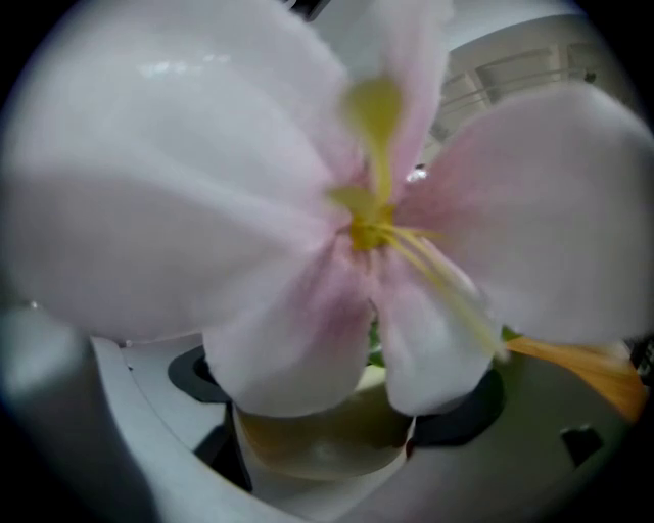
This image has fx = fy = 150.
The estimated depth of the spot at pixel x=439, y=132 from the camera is two hundred fifty centimetres.
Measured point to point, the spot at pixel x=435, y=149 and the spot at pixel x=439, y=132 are sixty-two centimetres apart.
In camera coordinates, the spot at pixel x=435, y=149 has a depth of three hundred six centimetres.
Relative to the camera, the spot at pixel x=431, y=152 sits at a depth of three hundred twenty-one centimetres.
